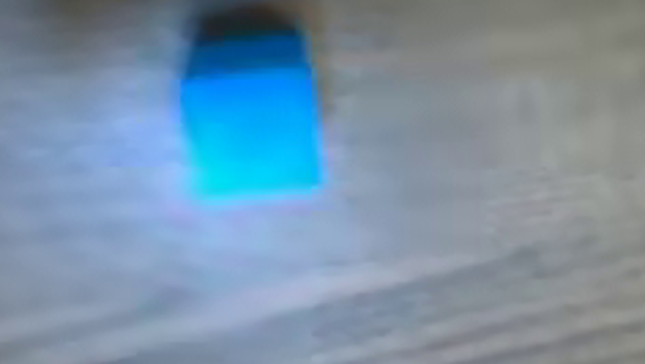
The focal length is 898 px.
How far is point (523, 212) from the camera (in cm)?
21.0
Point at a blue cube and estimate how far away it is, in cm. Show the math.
Pixel: (250, 115)
Edges: (180, 105), (319, 96)
Size in pixels = √((319 − 180)² + (105 − 96)²) = 139 px
Actual size ≈ 2.6 cm
Distance from the camera = focal length × actual size ÷ size in pixels = 898 × 2.6 ÷ 139 = 16.8 cm
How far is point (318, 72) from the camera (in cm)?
19.6
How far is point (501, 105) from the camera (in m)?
0.201
